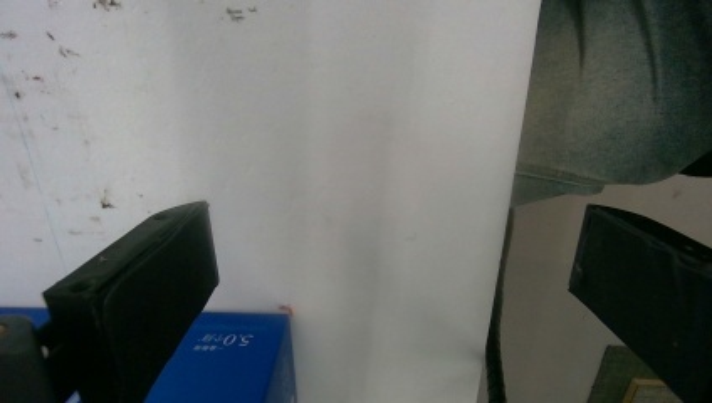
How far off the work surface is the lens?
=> It's 21.4 cm up.
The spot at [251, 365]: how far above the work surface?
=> It's 4.5 cm up.
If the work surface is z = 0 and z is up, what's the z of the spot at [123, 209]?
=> Its height is 0.0 cm.
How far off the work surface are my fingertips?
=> I'd estimate 10.9 cm.
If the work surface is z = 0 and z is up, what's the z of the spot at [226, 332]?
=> It's 1.9 cm up.
